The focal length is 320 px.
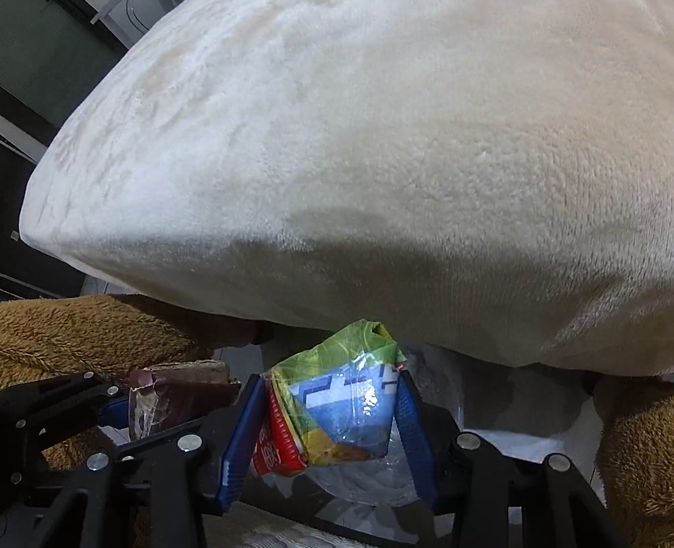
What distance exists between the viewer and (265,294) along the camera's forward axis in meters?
0.205

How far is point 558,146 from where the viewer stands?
87mm

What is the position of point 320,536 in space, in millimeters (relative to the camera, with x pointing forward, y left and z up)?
(350, 21, -377)

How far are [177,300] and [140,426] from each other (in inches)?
7.56

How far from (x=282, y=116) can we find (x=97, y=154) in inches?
8.54

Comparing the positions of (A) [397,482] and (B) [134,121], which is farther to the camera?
(A) [397,482]

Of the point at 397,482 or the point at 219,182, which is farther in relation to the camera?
the point at 397,482

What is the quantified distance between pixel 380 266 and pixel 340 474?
1.263 ft

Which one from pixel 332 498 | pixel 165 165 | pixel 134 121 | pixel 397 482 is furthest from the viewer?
pixel 332 498

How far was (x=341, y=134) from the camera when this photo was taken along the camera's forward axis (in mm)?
123

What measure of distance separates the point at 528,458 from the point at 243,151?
56.3 centimetres

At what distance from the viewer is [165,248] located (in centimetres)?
18.5

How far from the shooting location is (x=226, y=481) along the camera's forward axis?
6.2cm

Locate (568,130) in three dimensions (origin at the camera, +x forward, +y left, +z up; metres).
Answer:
(0.085, -0.083, 0.054)

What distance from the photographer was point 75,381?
0.132 meters

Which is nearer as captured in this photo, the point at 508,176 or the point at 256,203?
the point at 508,176

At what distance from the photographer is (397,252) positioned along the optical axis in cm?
12.4

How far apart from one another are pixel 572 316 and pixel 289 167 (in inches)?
5.60

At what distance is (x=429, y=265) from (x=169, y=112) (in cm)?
20.0

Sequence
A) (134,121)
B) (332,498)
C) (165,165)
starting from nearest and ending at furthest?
(165,165), (134,121), (332,498)

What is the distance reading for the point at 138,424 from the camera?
0.119 metres

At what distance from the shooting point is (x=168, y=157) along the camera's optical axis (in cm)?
17.3

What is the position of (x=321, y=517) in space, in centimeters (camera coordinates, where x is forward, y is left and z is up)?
(46.5, 2.6, -44.4)
